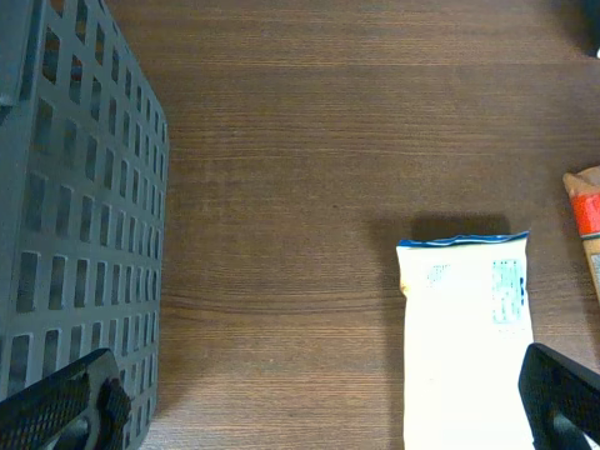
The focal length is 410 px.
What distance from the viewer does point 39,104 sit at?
0.651 feet

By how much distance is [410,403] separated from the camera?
0.375 meters

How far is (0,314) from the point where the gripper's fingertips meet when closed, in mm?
144

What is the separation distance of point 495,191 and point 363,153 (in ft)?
0.482

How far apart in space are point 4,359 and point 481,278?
355 mm

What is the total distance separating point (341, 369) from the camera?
15.72 inches

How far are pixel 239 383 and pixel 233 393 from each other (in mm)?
11

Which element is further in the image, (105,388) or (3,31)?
(3,31)

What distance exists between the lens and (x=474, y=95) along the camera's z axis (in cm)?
43.8

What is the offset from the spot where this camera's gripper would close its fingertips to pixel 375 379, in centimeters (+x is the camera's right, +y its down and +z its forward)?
(7.0, 11.8, 30.0)

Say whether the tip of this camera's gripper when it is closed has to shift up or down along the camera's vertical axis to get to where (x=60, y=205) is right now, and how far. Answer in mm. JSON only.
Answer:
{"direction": "up", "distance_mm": 44}

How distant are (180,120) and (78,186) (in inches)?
9.33

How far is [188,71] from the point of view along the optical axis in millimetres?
465

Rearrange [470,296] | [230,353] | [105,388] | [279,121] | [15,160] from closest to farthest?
[105,388] → [15,160] → [470,296] → [230,353] → [279,121]

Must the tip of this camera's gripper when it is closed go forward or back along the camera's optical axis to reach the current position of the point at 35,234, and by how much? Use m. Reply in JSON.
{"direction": "forward", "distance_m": 0.102}

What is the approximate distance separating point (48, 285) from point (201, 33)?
36.5cm

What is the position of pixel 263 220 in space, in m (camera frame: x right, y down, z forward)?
(-0.038, -0.005, 0.430)

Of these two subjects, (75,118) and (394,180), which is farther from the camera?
(394,180)

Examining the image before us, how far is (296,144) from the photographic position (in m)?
0.442

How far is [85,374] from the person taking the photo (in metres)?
0.084

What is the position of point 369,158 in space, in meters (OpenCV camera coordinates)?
(0.075, -0.072, 0.434)

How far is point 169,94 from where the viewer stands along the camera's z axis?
462 mm

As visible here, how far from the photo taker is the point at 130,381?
331mm

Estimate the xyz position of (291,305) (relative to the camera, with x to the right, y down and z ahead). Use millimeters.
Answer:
(-7, 82, 413)

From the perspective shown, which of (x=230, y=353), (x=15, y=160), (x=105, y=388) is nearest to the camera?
(x=105, y=388)

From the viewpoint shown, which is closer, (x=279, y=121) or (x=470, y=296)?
(x=470, y=296)

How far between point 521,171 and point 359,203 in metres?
0.179
